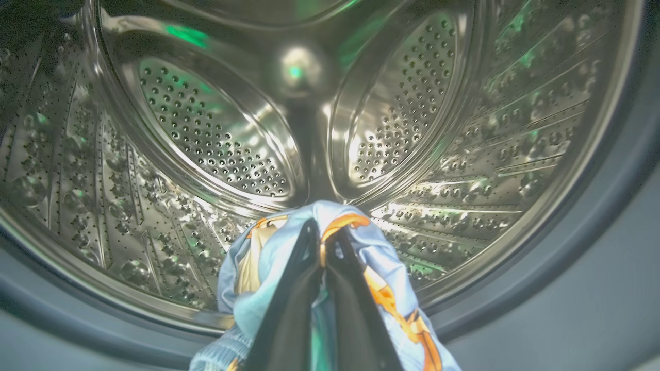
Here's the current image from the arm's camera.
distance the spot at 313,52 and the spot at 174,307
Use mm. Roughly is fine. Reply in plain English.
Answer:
It comes to 312 mm.
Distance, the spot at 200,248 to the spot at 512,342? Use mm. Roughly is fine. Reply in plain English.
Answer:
I'd say 359 mm.
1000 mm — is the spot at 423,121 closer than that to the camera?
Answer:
yes
